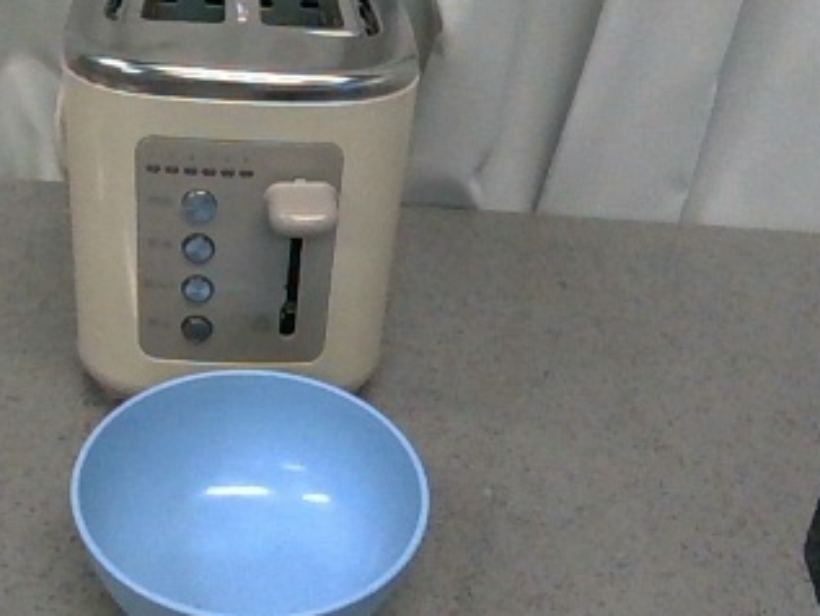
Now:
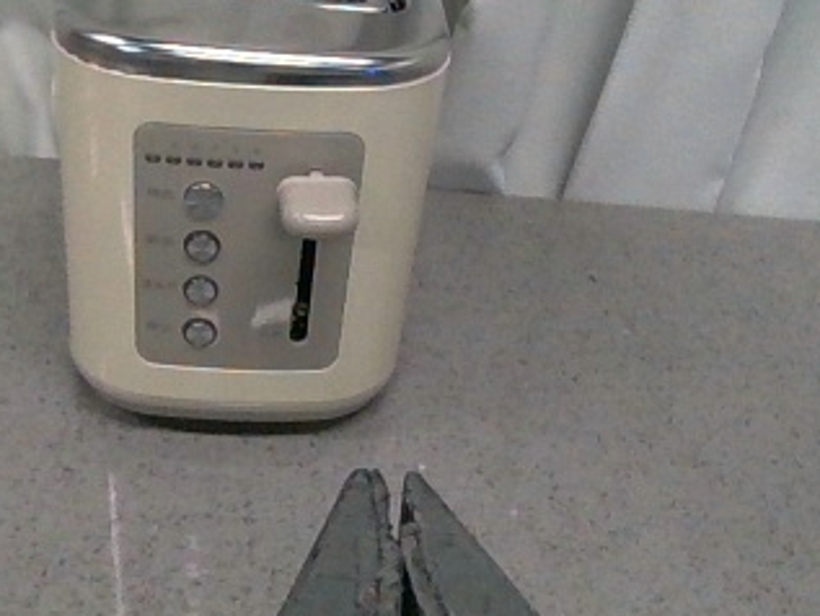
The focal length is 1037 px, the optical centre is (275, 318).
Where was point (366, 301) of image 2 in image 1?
[348, 298]
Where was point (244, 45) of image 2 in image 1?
[234, 66]
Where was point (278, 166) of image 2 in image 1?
[265, 174]
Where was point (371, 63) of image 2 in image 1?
[348, 80]
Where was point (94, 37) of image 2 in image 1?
[100, 60]
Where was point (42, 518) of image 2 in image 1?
[55, 501]
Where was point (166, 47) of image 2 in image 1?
[164, 69]
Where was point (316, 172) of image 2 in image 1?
[300, 178]
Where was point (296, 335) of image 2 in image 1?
[285, 330]
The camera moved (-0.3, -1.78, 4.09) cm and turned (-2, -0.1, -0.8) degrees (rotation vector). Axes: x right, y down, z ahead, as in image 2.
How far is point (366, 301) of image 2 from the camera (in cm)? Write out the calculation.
In image 1: (348, 298)
Lens distortion: small
Corrected for the turn = (348, 298) rotated by (2, 0.1, 0.8) degrees = (350, 263)
Shift in y = 263 − 301 = -38 px
Pixels from centre = 263 − 318 = -55 px
Depth = (focal length × move down − pixels from centre × move ahead) ÷ shift = (1037 × (-1.78) − (-55) × 4.09) ÷ (-38) = (-1845.86 − (-224.95)) ÷ (-38) = -1620.91 ÷ (-38) = 42.7 cm
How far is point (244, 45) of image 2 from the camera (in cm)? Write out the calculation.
In image 1: (234, 66)
Lens distortion: small
Corrected for the turn = (234, 66) rotated by (2, 0.1, 0.8) degrees = (239, 27)
Shift in y = 27 − 45 = -18 px
Pixels from centre = 27 − 318 = -291 px
Depth = (focal length × move down − pixels from centre × move ahead) ÷ shift = (1037 × (-1.78) − (-291) × 4.09) ÷ (-18) = (-1845.86 − (-1190.19)) ÷ (-18) = -655.67 ÷ (-18) = 36.4 cm
